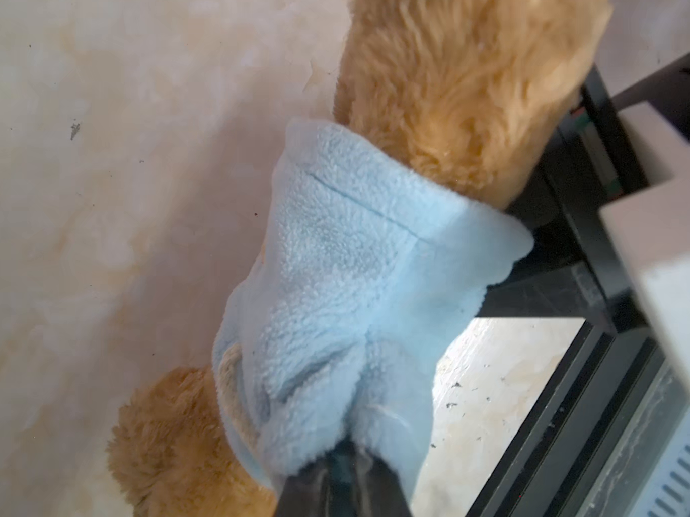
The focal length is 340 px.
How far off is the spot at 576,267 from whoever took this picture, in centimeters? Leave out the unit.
11.4
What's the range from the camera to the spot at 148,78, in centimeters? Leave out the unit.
26.4
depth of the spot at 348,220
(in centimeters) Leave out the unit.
8.7
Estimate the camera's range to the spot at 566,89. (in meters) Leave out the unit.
0.075
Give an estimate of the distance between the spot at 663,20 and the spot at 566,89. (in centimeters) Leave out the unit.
34.4
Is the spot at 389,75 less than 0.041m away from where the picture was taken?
nope
